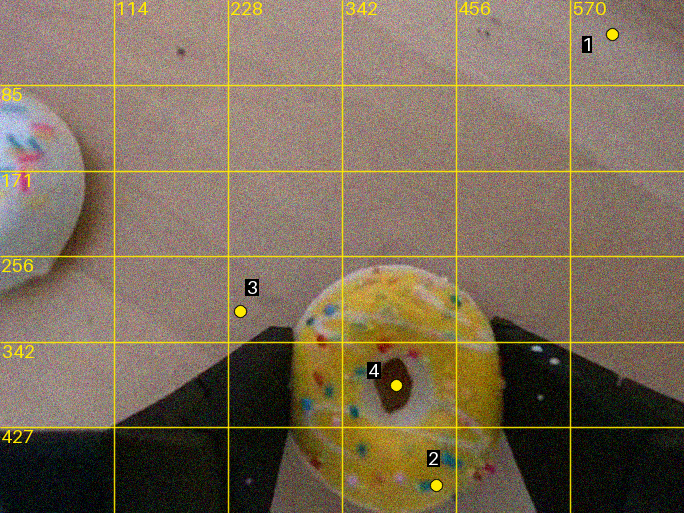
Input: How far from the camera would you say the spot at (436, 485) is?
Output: ~8.5 cm
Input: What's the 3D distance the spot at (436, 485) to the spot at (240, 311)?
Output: ~5.7 cm
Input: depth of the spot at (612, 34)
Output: ~12.6 cm
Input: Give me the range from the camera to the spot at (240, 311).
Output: ~11.1 cm
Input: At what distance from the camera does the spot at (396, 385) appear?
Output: ~9.5 cm
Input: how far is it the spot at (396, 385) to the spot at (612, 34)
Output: ~11.2 cm
